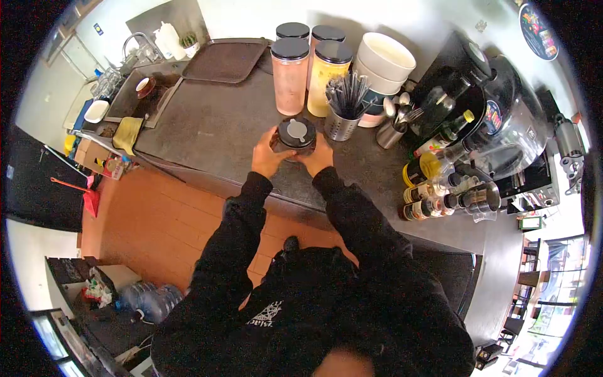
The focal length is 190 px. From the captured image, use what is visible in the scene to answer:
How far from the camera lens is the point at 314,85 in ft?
1.50

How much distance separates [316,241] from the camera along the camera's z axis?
1.23 meters

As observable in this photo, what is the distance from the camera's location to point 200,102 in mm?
583

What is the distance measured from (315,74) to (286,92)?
0.327ft

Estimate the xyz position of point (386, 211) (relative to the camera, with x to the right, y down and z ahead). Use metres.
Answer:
(0.245, 0.043, 0.519)

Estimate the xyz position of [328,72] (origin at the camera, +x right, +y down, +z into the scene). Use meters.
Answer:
(0.063, -0.290, 0.383)

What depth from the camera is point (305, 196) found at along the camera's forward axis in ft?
1.75

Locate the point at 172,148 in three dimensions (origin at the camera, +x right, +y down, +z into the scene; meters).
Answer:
(-0.444, -0.164, 0.546)

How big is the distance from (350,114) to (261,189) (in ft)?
0.97

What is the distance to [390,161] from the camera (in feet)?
1.85

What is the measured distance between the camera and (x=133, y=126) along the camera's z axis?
56.0cm

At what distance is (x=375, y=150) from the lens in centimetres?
56.7

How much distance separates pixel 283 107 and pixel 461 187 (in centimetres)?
62.9

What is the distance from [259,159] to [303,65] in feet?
0.84

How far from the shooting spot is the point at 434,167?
0.47 m

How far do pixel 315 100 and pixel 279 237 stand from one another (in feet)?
3.31

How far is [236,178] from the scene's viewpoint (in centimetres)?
55.0
